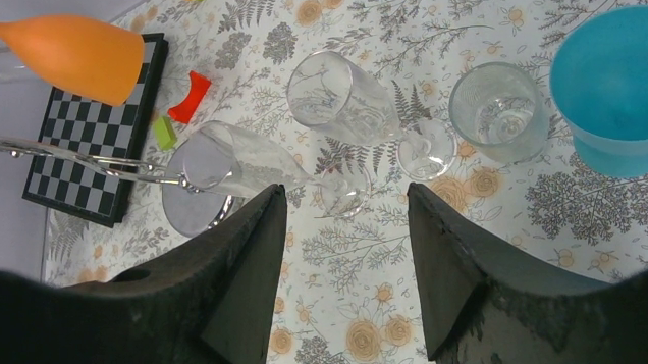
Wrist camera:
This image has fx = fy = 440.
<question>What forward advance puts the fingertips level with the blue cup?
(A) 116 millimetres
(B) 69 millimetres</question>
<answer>(A)</answer>
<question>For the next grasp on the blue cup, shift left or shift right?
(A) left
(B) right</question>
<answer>(B)</answer>
